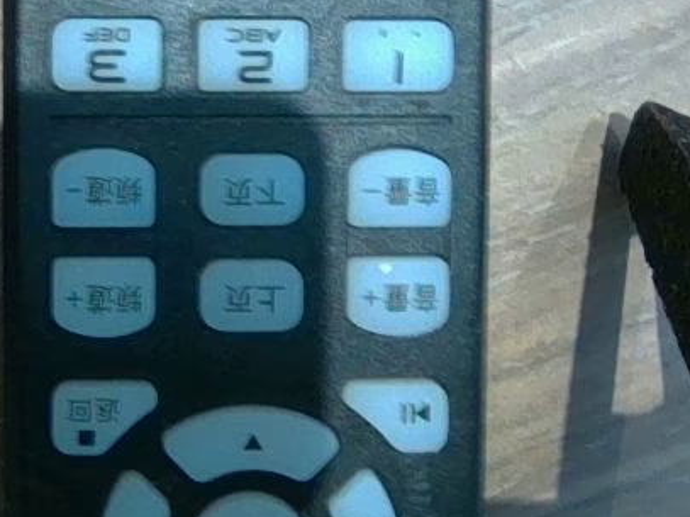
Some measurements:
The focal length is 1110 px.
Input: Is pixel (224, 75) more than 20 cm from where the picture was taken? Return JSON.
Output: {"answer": false}
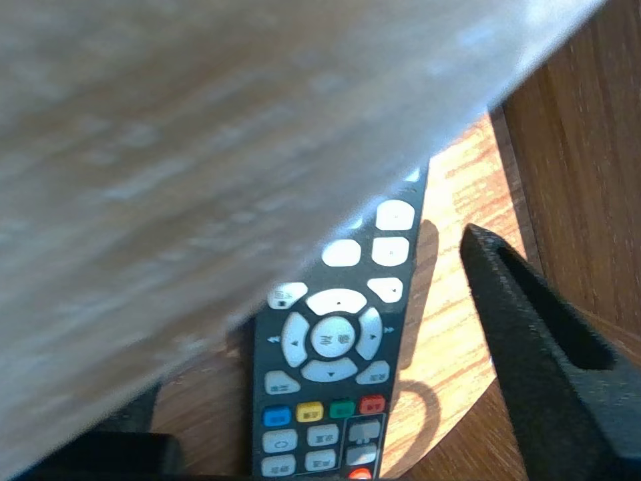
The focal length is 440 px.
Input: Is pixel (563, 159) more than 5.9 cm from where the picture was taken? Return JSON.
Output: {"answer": true}
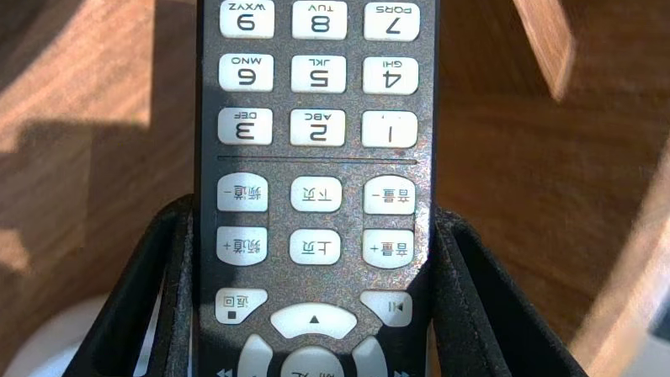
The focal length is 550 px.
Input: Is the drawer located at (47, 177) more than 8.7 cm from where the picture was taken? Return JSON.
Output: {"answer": true}
